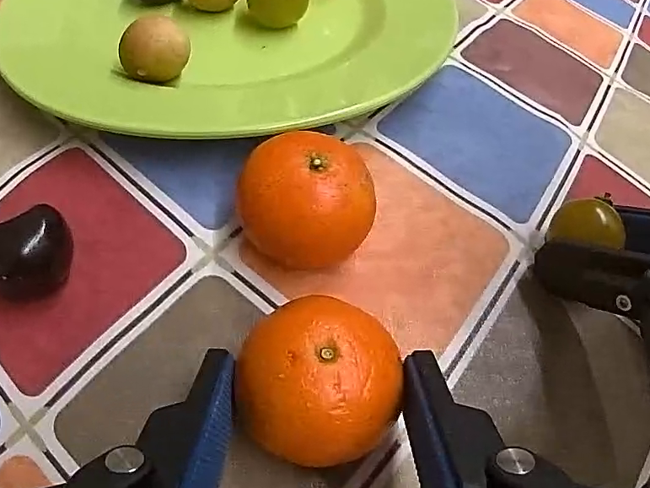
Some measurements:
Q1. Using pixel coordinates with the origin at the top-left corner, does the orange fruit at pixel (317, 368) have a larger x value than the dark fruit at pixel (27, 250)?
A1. yes

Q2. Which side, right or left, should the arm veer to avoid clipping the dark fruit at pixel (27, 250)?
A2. right

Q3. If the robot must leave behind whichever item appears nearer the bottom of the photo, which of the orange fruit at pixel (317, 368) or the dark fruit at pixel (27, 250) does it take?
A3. the dark fruit

